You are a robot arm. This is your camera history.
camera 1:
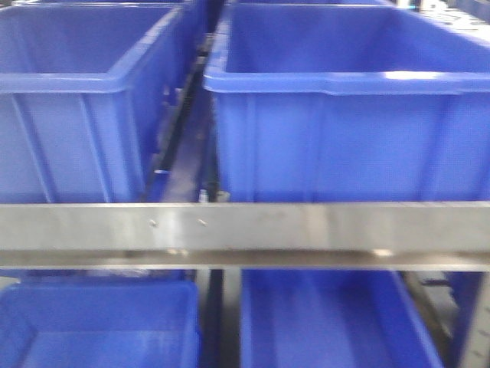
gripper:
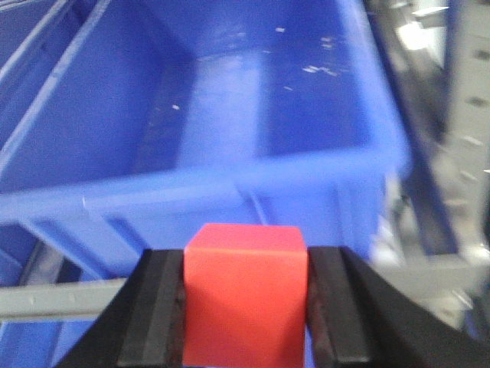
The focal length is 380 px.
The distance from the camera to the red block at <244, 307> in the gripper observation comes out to 10.2 cm.
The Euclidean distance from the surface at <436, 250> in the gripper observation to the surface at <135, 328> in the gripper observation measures 38.3 cm.
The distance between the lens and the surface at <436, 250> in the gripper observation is 38.9 cm.
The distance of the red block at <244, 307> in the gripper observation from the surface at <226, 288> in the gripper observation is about 0.7 cm.
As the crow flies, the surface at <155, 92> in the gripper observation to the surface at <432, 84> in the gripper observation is 43.9 cm.
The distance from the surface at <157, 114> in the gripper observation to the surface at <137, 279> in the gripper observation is 57.0 cm.
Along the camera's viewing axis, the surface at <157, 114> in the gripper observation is 63.9 cm out.
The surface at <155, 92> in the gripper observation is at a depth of 67.3 cm.
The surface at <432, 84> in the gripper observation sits 51.6 cm from the camera.
